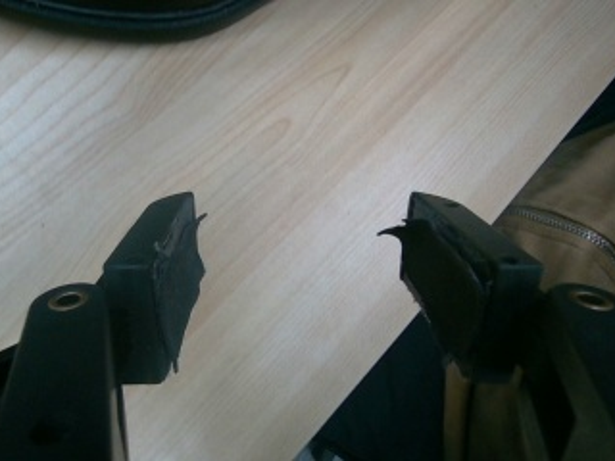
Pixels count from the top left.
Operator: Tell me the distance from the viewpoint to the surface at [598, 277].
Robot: About 27.0 centimetres
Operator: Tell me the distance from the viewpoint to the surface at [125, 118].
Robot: About 20.2 centimetres
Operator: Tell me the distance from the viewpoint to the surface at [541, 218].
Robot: About 29.3 centimetres
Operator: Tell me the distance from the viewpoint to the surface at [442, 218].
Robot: About 9.5 centimetres
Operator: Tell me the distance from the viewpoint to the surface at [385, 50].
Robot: About 24.4 centimetres
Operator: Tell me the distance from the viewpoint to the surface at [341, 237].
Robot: About 22.9 centimetres
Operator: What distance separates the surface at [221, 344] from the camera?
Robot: About 20.8 centimetres
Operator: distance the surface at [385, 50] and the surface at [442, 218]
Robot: About 18.0 centimetres
